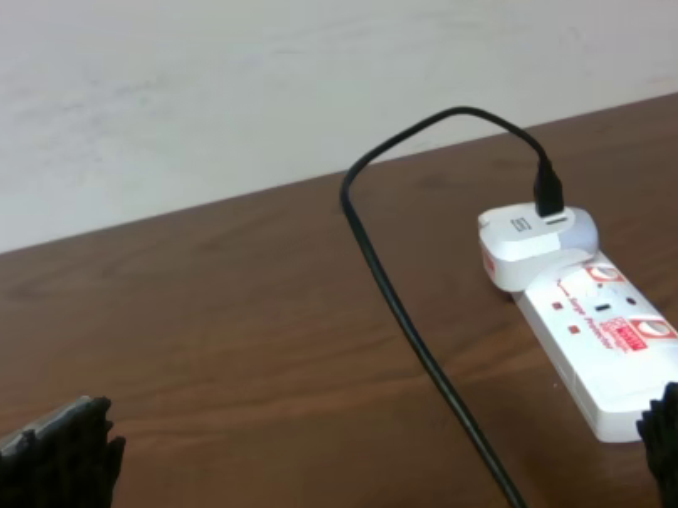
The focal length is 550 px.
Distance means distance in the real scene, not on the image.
> Distance between point (304,361) and point (125,88) please
365 millimeters
> Looking at this photo, what's the depth of point (657,374)?
256 millimeters
> How far apart are point (235,327) and point (19,401) in real space, point to point?
164 millimeters
> Compare the depth of point (606,362) and point (235,327); which is closer to the camera?
Point (606,362)
